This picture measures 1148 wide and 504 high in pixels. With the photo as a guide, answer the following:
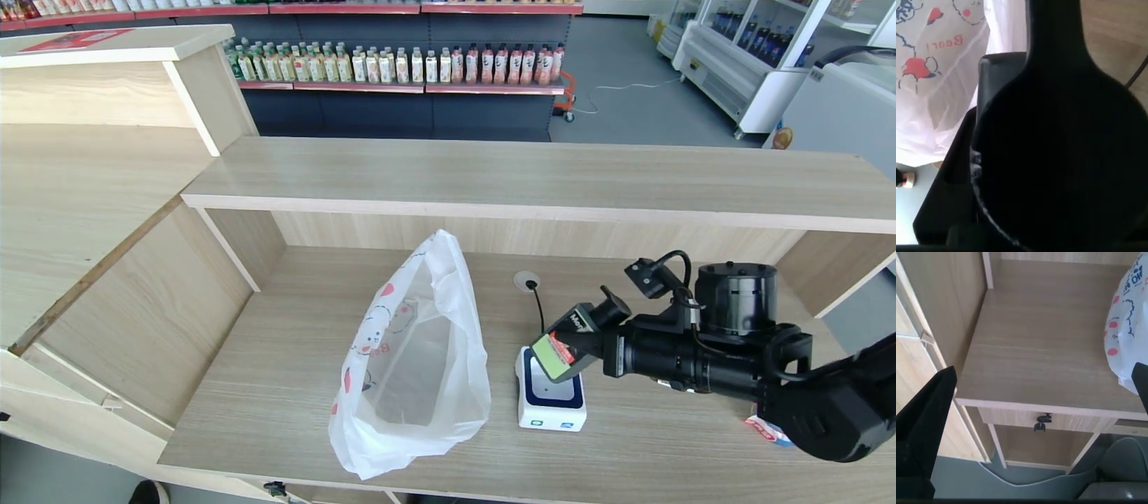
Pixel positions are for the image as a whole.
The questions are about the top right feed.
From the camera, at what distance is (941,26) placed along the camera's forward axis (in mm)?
374

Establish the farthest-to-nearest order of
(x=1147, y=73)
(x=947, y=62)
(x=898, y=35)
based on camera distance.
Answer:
(x=947, y=62) → (x=898, y=35) → (x=1147, y=73)

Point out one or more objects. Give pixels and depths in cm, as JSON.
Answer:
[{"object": "bag", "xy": [901, 70], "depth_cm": 36.3}]

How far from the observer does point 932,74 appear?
1.326ft

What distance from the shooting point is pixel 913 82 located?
39.3 cm

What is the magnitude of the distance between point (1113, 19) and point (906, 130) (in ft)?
1.029

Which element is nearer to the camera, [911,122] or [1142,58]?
[1142,58]

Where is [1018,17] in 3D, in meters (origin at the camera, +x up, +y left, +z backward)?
(0.123, 0.005, -0.261)

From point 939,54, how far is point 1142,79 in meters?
0.318

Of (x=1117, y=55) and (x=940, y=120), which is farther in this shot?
(x=940, y=120)

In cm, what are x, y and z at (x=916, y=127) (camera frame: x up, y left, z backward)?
(-0.3, 16.0, -33.4)

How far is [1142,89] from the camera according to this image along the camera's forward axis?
26.7cm

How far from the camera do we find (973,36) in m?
0.390

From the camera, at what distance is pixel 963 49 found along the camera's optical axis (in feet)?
1.295

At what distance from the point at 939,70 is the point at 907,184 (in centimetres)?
132.7

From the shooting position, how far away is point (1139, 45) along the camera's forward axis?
0.904ft

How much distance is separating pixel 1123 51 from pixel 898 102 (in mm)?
327

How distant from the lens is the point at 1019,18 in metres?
0.263
